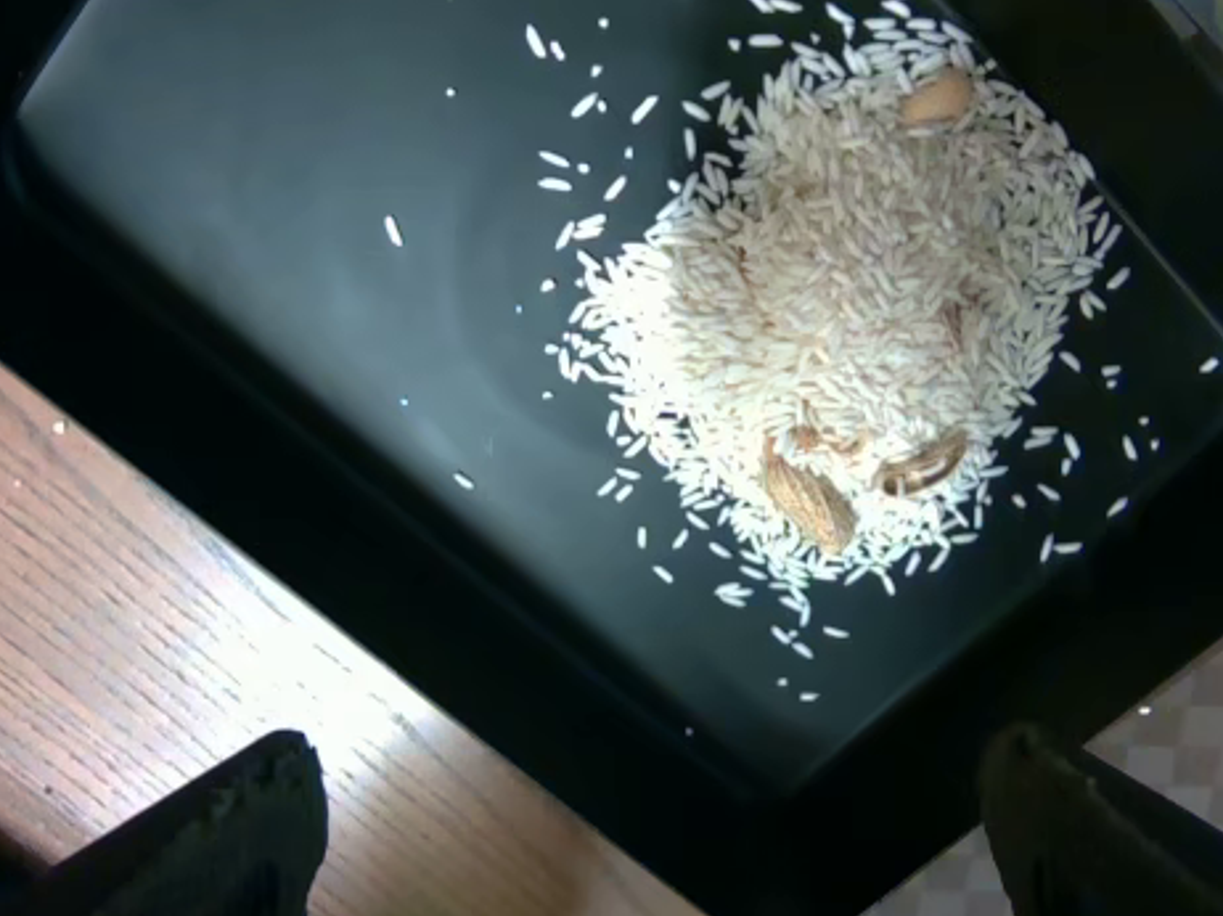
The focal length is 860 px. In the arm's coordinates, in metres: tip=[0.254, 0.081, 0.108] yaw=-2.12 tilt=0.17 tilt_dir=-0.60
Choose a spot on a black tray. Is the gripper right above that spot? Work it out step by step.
Black tray: at (784, 811)
Spot straight below the gripper: (640, 474)
Offset right in the picture: about 0.040 m
Offset up in the picture: about -0.094 m
Picture right, in the arm's axes = (cos(yaw), sin(yaw)) = (cos(-2.12), sin(-2.12)) = (-0.522, -0.853)
Picture up, in the arm's axes = (-sin(yaw), cos(yaw)) = (0.853, -0.522)
Move = offset right * picture right + offset up * picture up = 0.040 * (-0.522, -0.853) + (-0.094) * (0.853, -0.522) = (-0.101, 0.015) m
New position = tip + move = (0.254, 0.081) + (-0.101, 0.015) = (0.153, 0.096) m
Length of the move = sqrt((-0.101)^2 + 0.015^2) = 0.102 m
Lined up (within 0.02 m)? 0.102 >= 0.02, so no
